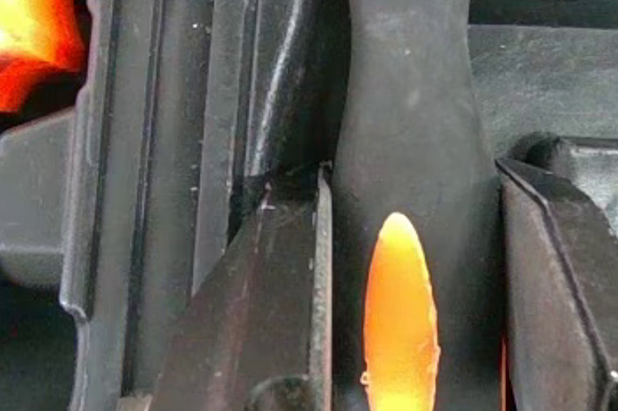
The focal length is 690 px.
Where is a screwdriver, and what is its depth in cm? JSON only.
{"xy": [415, 181], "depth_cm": 9.1}
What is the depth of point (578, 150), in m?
0.09
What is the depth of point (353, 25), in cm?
10.2
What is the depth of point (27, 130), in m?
0.09
